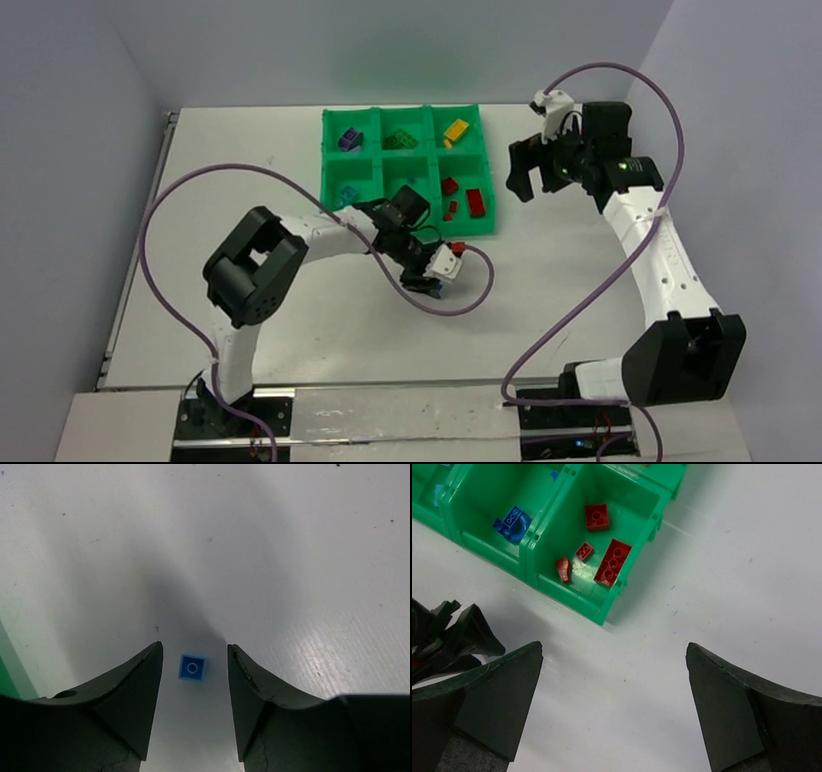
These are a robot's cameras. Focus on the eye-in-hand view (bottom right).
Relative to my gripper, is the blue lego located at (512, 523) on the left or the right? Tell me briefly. Left, I think.
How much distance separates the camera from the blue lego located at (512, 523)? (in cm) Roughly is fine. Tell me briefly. Depth: 36cm.
